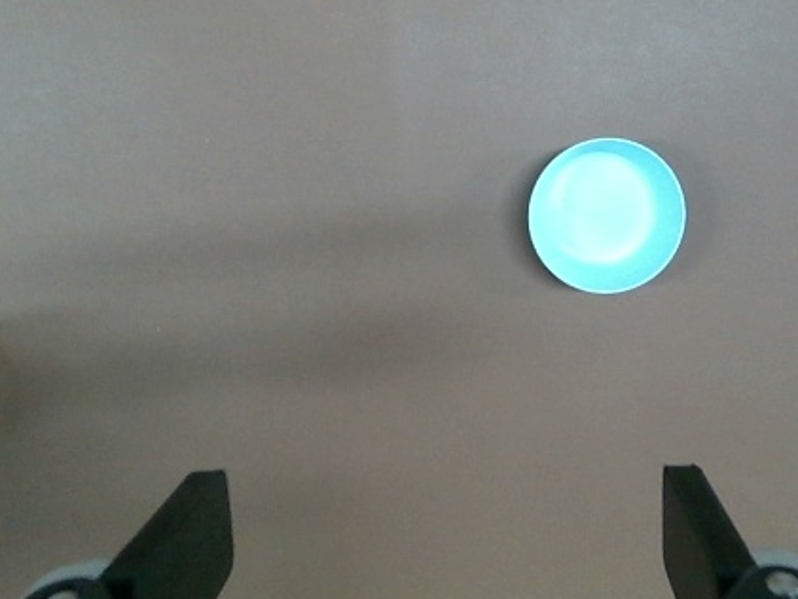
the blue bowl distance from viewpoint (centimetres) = 59.8
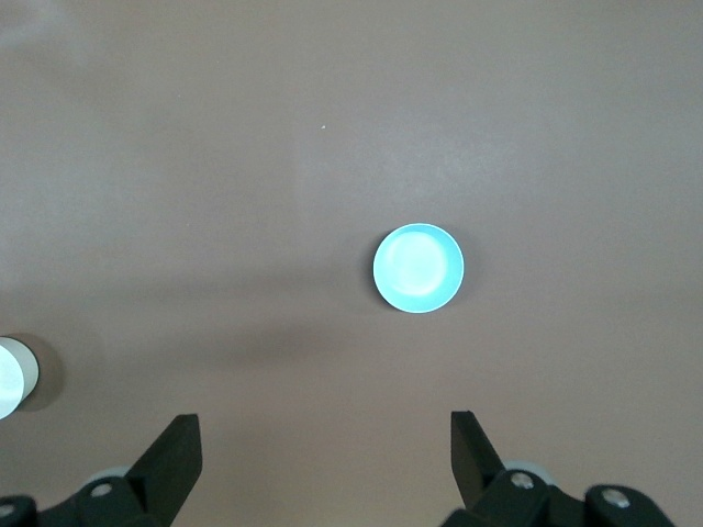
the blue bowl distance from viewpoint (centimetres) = 60.2
